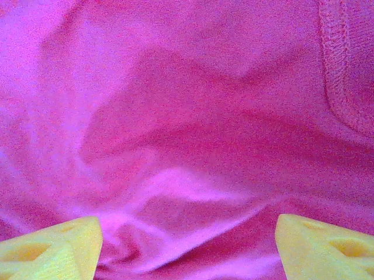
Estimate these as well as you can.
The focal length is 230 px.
Q: How far across, left or right, is the stitched hem @ column 336, row 65 from the jaws in mm?
A: right by 73
Q: How far is it, along the gripper's heading, from the fingertips to the stitched hem @ column 336, row 65 in mm? Leave out the unit.
A: 49
Q: Up or down in my own frame, to aim at the stitched hem @ column 336, row 65?
A: up
